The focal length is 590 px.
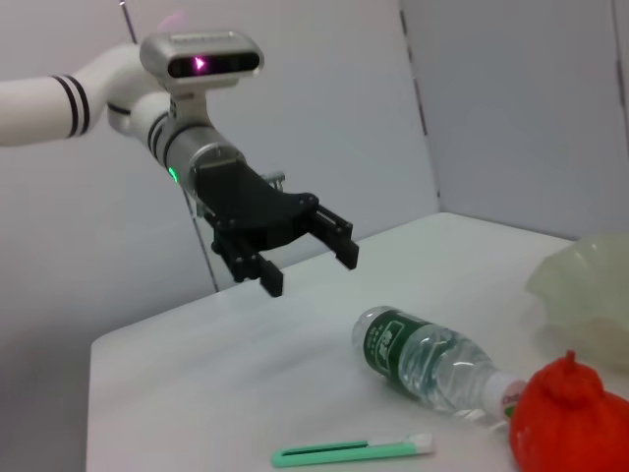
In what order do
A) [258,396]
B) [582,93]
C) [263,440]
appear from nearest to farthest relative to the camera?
[263,440]
[258,396]
[582,93]

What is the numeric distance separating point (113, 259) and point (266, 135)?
0.977ft

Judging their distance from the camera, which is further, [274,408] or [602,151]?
[602,151]

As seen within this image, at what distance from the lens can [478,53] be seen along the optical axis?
81.1 centimetres

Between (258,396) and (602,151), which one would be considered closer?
(258,396)

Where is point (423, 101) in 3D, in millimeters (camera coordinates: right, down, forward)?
(168, -223, 983)

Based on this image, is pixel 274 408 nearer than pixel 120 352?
Yes

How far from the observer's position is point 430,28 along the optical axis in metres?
0.891

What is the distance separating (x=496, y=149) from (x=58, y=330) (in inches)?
27.08

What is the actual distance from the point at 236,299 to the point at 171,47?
1.704ft

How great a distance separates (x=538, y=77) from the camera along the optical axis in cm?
72.3

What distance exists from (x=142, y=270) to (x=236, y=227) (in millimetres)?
534

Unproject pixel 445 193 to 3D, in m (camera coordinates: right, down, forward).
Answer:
(0.213, -0.075, 1.017)

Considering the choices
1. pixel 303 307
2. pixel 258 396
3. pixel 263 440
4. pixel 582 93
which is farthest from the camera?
pixel 303 307

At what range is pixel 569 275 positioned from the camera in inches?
22.22

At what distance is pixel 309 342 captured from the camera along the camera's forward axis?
0.674 m

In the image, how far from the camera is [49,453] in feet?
3.003

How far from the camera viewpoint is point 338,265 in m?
0.911

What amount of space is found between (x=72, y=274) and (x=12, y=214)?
0.116 meters

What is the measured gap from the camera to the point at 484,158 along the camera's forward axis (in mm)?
879

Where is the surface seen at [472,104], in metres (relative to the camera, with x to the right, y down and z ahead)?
(0.218, -0.191, 0.862)

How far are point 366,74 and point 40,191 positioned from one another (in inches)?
20.34

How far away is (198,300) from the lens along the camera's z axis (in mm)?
930
